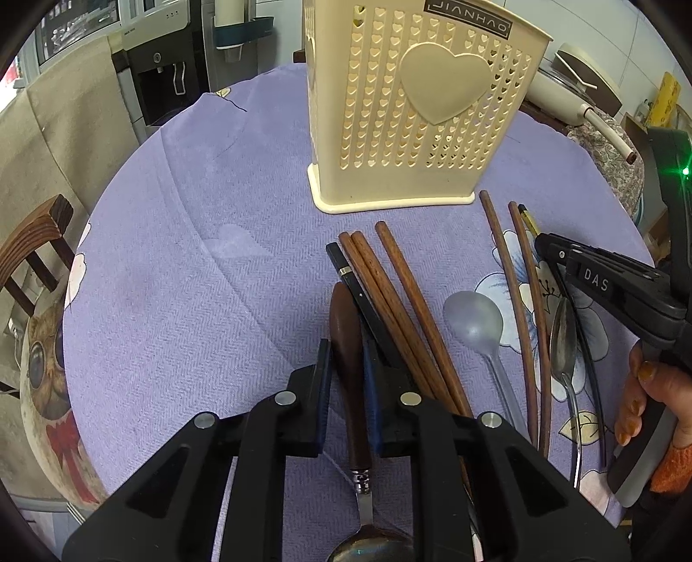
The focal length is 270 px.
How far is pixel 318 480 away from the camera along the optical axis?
0.095 m

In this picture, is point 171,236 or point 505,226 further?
point 505,226

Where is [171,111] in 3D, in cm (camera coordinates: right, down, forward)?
(-55.0, -52.8, 57.3)

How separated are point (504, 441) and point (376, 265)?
114mm

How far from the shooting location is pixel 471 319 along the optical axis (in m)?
0.142

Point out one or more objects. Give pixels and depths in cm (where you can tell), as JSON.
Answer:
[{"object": "cream perforated utensil holder", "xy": [415, 117], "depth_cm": 12.4}, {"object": "wooden chair", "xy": [31, 253]}, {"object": "grey plastic spoon", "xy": [476, 320], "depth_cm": 14.1}, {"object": "metal spoon", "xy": [562, 342], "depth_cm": 12.3}]

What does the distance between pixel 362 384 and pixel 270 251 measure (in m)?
0.095

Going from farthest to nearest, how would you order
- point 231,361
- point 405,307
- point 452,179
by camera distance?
point 452,179 > point 405,307 > point 231,361

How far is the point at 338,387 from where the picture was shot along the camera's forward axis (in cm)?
11.7

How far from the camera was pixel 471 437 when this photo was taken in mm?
61

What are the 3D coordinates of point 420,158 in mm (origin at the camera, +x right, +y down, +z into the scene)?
(47, -77, 151)

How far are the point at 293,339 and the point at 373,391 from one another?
60 mm

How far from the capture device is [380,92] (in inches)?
4.23

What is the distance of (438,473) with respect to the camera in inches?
1.81

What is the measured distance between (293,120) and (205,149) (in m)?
0.099

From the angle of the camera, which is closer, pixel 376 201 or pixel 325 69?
pixel 325 69

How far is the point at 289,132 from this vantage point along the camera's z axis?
0.233m

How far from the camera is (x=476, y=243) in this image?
0.573 feet
